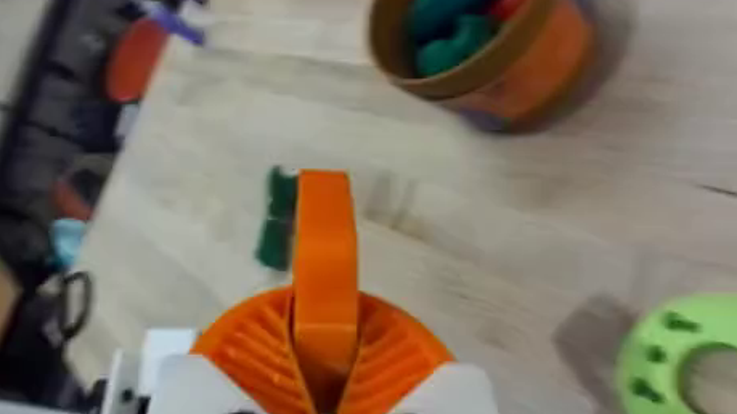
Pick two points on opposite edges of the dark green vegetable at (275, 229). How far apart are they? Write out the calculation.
Actual size ≈ 9.1 cm
Opposite edges: (271, 266), (282, 170)
Size in the image = sqrt((282 - 271)^2 + (266 - 170)^2) = 97 px
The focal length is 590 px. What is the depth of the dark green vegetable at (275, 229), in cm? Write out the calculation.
Depth = focal length * actual size / size in the image = 590 * 9.1 / 97 = 55.4 cm
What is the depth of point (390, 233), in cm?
48.4
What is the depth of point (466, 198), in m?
0.443
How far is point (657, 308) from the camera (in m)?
0.331
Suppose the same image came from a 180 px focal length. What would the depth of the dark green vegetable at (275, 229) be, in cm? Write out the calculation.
Depth = focal length * actual size / size in the image = 180 * 9.1 / 97 = 16.9 cm
